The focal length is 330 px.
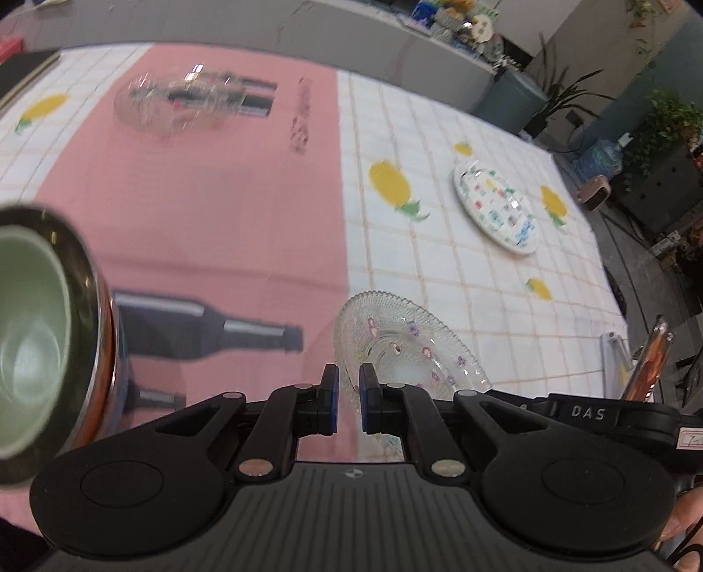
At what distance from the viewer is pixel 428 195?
1.154ft

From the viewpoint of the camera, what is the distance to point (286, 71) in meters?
0.38

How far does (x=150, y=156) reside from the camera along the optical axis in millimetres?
240

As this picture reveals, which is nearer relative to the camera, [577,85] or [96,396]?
[96,396]

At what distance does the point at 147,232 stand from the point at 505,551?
268 millimetres

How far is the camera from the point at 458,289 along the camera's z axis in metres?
0.30

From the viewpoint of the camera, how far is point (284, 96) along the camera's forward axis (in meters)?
0.34

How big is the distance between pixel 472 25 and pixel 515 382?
170.4cm

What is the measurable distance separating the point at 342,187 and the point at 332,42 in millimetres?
1296

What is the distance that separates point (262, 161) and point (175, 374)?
205 mm

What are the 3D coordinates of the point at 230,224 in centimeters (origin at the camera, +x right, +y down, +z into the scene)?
(-9.6, -5.5, 24.3)

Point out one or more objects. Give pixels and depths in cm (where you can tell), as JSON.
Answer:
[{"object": "blurred glass bowl", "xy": [184, 104]}, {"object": "painted plate", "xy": [496, 206], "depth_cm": 39.2}]

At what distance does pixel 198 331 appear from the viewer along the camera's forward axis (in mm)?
200

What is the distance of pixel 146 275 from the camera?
200 mm

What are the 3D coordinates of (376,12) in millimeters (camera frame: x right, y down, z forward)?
(109, -1283, 1082)

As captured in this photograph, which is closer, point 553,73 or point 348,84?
point 348,84

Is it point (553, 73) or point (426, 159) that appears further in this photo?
point (553, 73)

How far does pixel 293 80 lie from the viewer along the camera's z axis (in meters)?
0.37
